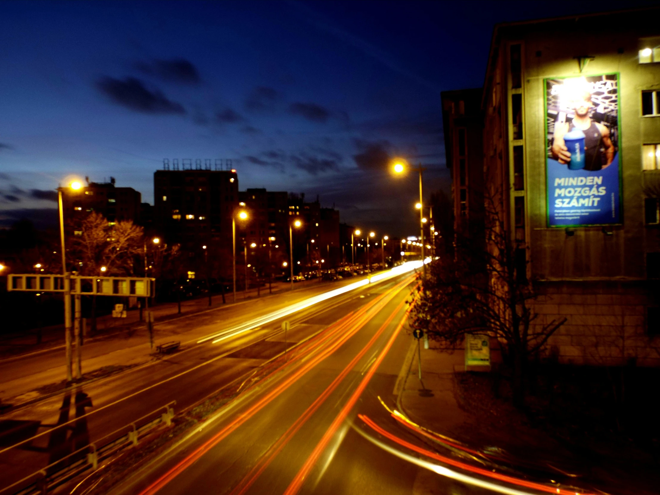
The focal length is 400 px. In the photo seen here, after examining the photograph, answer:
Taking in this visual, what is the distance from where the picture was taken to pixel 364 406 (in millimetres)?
13445

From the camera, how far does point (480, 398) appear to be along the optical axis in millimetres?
13570

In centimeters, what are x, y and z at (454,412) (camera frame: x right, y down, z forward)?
(389, 512, 1243)

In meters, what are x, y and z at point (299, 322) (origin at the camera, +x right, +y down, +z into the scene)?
(-2.42, 5.90, 31.33)

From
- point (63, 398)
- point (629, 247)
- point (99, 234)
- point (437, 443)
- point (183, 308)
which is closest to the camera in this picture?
point (437, 443)

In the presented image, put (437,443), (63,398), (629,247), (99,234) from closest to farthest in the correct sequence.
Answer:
(437,443) < (63,398) < (629,247) < (99,234)

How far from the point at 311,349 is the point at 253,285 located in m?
43.4

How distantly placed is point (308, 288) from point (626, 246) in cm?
4520

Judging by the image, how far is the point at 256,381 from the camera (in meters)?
16.4

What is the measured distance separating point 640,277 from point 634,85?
8.68 metres

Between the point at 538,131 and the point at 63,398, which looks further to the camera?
the point at 538,131

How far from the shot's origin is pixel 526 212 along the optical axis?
61.3 ft

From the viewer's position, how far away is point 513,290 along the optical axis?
1203cm

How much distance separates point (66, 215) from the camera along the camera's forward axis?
37.2 meters

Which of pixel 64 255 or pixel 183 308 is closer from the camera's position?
pixel 64 255

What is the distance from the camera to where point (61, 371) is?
18812 mm

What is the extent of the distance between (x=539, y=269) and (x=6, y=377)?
2478 centimetres

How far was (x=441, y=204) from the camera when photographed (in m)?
51.9

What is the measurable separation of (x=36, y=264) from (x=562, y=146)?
35.2 m

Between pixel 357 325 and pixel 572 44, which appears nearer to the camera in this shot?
pixel 572 44

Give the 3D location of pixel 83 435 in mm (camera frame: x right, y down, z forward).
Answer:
(-7014, 5368, 11383)

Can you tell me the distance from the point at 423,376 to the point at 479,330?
406cm

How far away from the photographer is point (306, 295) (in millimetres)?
49906
